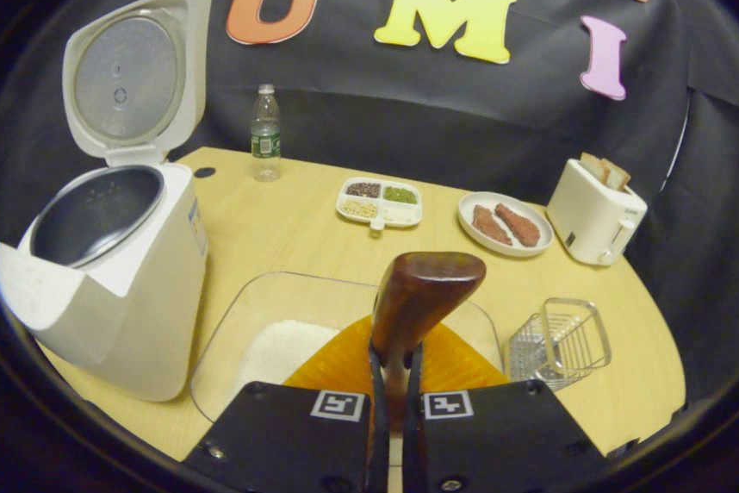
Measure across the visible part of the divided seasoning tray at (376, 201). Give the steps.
True size ≈ 16.2 cm
Edges: (336, 200), (422, 209)
Apparent size = √((422 − 336)² + (209 − 200)²) = 86 px
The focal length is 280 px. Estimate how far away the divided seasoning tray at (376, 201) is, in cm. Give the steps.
Distance = focal length × true size ÷ apparent size = 280 × 16.2 ÷ 86 = 52.7 cm
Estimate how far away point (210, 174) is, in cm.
54.2
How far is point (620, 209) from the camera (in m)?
0.36
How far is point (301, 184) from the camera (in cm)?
56.1
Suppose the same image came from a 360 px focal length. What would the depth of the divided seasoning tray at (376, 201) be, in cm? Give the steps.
Distance = focal length × true size ÷ apparent size = 360 × 16.2 ÷ 86 = 67.8 cm
